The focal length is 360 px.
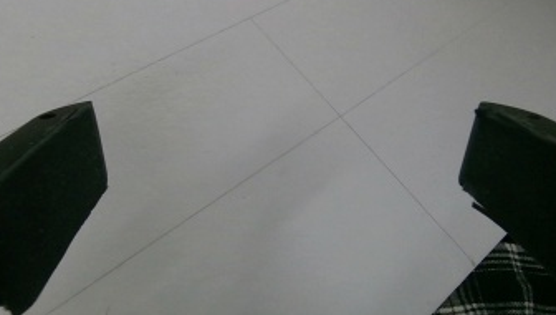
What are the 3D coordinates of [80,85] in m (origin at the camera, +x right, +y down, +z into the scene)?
(-0.115, -0.042, 0.201)

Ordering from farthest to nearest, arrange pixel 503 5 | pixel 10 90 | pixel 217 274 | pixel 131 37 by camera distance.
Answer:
pixel 503 5 > pixel 131 37 > pixel 10 90 > pixel 217 274

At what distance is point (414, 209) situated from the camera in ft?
0.665

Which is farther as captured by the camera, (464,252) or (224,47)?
(224,47)

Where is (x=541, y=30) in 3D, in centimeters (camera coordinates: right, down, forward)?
(20.1, -9.7, 28.0)

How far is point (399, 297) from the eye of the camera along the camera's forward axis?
182 millimetres

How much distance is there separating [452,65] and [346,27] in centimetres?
7.7

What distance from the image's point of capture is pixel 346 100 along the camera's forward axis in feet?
0.741

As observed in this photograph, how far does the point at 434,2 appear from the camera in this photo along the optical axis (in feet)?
0.905

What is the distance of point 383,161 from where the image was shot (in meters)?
0.212

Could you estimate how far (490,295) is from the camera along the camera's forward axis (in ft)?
0.621

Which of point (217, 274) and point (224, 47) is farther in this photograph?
point (224, 47)

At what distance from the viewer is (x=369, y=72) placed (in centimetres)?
23.8

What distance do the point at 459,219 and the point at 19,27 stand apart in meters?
0.284

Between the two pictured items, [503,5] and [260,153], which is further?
[503,5]

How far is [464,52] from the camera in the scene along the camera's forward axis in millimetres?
259

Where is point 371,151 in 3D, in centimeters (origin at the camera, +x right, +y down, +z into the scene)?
(5.4, -0.3, 21.4)

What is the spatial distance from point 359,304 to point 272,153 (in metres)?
0.089

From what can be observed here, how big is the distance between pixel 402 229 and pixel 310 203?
52 mm

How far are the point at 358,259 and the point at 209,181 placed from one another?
0.087 metres

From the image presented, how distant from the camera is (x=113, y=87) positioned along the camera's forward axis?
20.4cm

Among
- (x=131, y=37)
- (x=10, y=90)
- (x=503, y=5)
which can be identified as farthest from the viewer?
(x=503, y=5)
